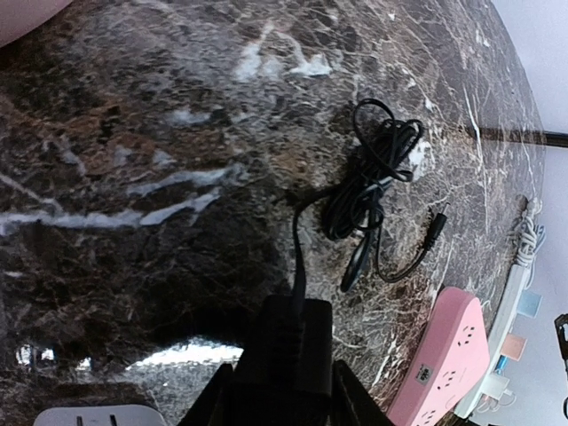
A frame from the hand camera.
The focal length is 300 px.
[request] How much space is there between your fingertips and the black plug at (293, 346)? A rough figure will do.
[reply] The black plug at (293, 346) lies roughly 0.02 m from the fingertips.
